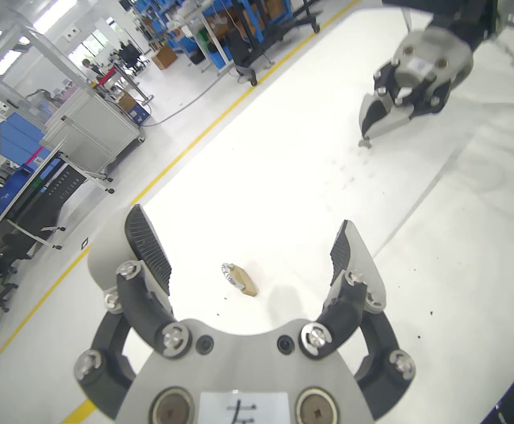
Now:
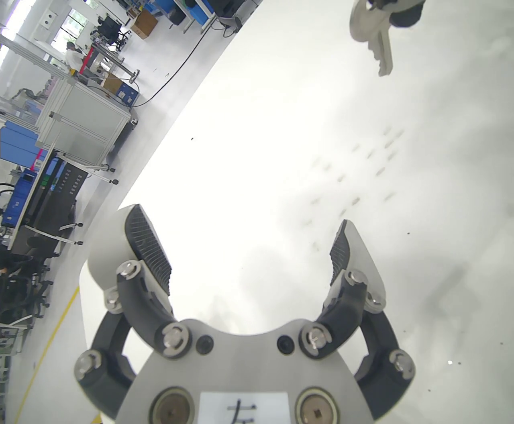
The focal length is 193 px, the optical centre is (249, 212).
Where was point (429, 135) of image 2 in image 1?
[393, 157]
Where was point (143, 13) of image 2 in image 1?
[165, 48]
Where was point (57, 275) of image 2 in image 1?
[24, 279]
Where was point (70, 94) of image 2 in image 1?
[87, 103]
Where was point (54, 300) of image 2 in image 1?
[15, 305]
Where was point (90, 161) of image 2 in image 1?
[89, 168]
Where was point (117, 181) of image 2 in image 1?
[113, 191]
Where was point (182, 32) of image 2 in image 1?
[199, 71]
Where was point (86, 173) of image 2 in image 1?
[84, 178]
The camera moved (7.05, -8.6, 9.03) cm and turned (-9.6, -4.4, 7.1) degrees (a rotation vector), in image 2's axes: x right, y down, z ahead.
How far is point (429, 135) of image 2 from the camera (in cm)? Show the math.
Same point in image 1: (393, 157)
Lens distortion: too large to triangulate
Depth ≈ 14.0 cm
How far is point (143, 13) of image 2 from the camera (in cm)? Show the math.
Same point in image 1: (165, 48)
Lens distortion: too large to triangulate
Depth ≈ 410.3 cm
